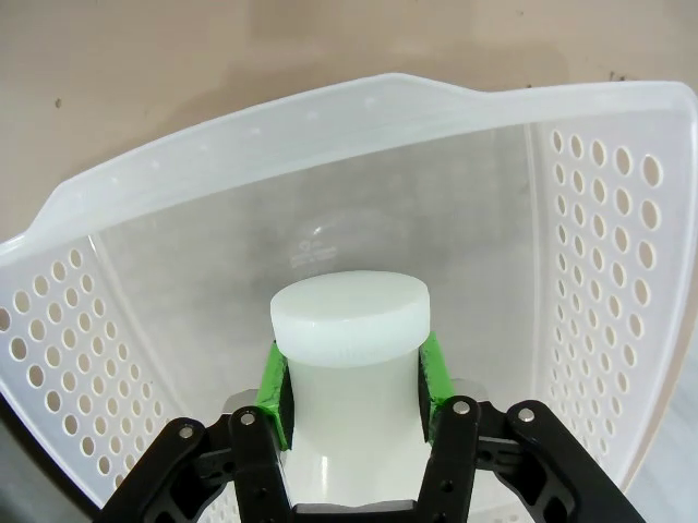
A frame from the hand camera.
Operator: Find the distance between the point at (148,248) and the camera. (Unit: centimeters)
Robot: 14.8 cm.
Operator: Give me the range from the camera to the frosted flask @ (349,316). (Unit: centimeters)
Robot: 11.9 cm.
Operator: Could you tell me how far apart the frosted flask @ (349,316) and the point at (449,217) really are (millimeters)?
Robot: 59 mm.
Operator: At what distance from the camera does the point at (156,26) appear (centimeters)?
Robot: 11.2 cm.
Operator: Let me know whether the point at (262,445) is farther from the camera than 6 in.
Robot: No.
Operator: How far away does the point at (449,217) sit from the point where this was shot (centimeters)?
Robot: 14.7 cm.
